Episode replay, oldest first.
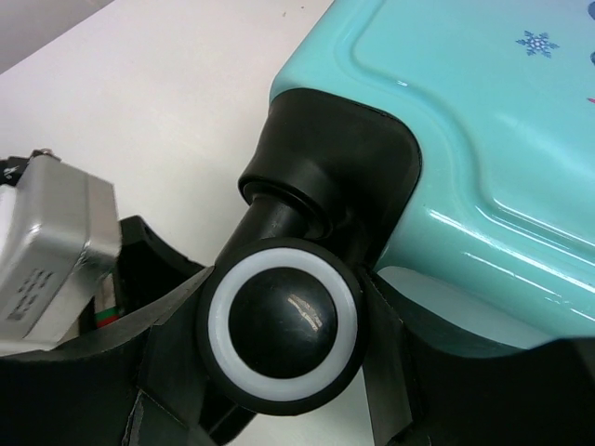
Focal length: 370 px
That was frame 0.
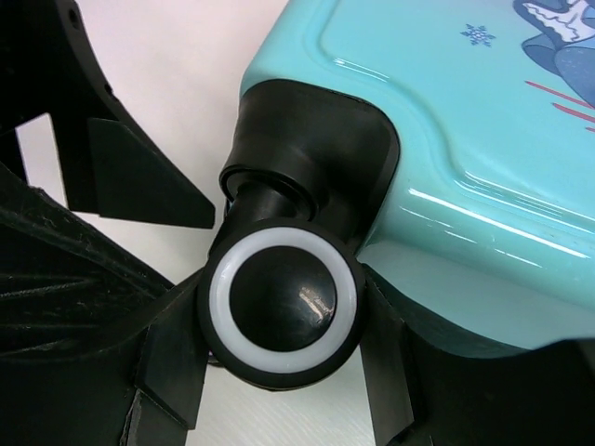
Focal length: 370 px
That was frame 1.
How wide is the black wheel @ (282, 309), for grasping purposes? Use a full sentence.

To grasp the black wheel @ (282, 309), the gripper must open about 2.1 in.

